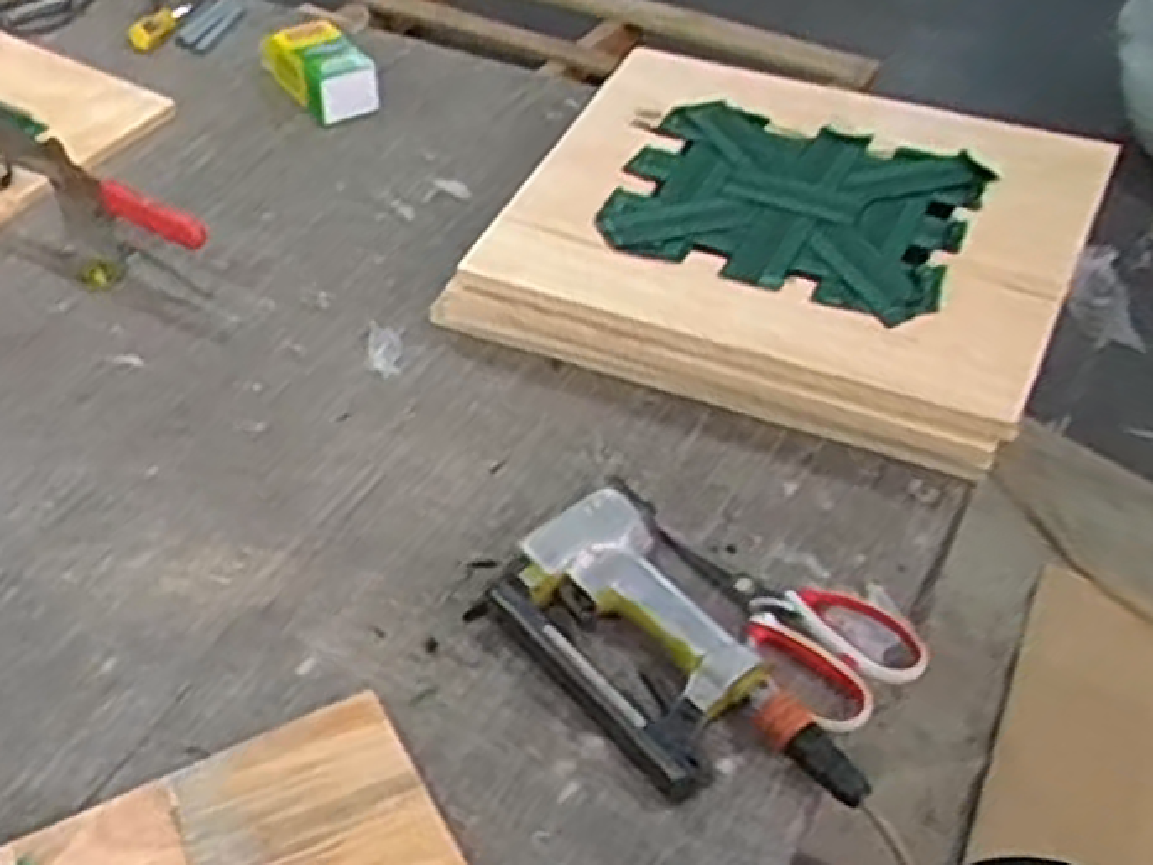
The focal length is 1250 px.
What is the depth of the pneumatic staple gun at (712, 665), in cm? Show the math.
Opposite edges: (542, 523), (859, 807)
Actual span ~ 25.5 cm
Span in pixels = sqrt((859 - 542)**2 + (807 - 523)**2) = 426 px
Distance from the camera = focal length * actual span / span in pixels = 1250 * 25.5 / 426 = 74.8 cm
